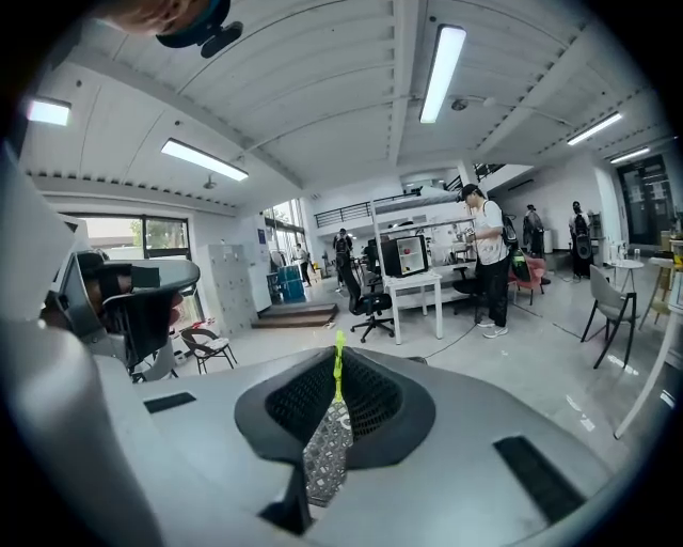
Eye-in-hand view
<question>Which is more close to camera, the spot at (237, 138) or the spot at (249, 271)?</question>
<answer>spot at (237, 138)</answer>
<question>Compute the depth difference, the spot at (233, 181) minus the spot at (401, 283). (Unit: m)</question>
<answer>0.62</answer>
<question>From where the camera is, is the spot at (478, 347) the more distant one compared to the spot at (289, 181)?</question>
<answer>Nope.</answer>
<question>The spot at (249, 271) from the spot at (401, 283), distance in m?</question>
<answer>3.04</answer>
